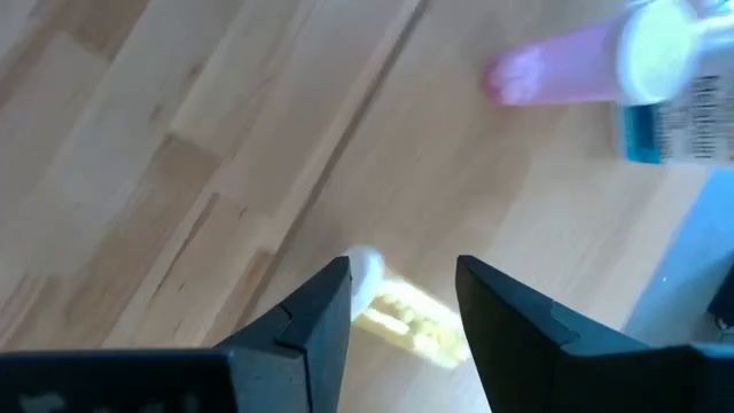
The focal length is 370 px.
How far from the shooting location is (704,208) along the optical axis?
218 millimetres

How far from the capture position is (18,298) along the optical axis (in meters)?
0.23

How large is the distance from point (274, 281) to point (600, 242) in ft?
0.54

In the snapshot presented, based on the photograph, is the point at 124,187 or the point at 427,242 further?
the point at 124,187

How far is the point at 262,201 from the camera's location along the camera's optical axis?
0.898ft

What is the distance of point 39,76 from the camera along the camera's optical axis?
0.21m

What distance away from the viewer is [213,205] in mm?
263

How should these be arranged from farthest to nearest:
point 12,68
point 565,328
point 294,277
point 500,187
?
point 12,68 > point 500,187 > point 294,277 > point 565,328

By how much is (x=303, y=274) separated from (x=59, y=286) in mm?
208

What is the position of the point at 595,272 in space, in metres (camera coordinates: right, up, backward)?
(0.119, -0.035, -0.197)

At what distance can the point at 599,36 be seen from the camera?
0.10 meters

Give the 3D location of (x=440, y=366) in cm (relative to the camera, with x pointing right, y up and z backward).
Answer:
(3.1, -7.5, -17.3)

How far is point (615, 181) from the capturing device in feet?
0.61

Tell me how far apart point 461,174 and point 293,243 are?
74 mm

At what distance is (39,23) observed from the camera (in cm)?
20.8

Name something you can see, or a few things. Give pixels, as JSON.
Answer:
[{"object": "yellow bottle", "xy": [395, 310]}]

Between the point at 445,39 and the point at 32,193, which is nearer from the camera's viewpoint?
the point at 445,39

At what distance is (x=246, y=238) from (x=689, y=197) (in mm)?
286
